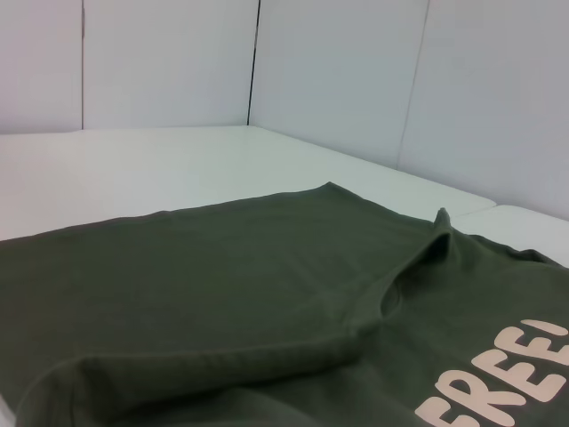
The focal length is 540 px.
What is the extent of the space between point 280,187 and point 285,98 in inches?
17.21

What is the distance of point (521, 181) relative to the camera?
83.8cm

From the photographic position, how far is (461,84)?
2.888 ft

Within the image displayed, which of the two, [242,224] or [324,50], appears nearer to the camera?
[242,224]

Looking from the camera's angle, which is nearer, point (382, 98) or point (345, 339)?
point (345, 339)

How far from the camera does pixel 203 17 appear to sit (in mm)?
1070

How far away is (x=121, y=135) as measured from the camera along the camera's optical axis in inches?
37.70

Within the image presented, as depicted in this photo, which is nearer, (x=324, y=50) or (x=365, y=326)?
(x=365, y=326)

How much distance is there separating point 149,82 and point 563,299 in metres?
0.812

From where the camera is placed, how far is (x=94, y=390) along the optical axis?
0.880ft

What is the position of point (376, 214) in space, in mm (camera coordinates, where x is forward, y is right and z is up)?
(689, 125, 3)

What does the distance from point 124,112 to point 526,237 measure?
2.332 feet

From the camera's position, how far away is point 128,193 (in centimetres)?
66.1

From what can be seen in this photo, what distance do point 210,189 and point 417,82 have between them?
439 millimetres

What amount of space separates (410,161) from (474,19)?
0.251 meters

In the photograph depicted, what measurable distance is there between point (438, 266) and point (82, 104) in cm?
70.1

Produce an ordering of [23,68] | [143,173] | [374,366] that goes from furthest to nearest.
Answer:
1. [23,68]
2. [143,173]
3. [374,366]

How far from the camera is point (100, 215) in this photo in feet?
1.891

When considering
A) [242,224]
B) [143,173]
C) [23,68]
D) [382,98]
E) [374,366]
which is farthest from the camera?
[382,98]

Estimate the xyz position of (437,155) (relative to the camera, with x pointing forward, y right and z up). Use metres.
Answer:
(0.930, 0.273, 0.106)

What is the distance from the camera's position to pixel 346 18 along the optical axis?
101.5cm

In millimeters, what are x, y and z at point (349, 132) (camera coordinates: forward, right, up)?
(1055, 140, 166)

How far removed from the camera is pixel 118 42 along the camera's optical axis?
0.960 m
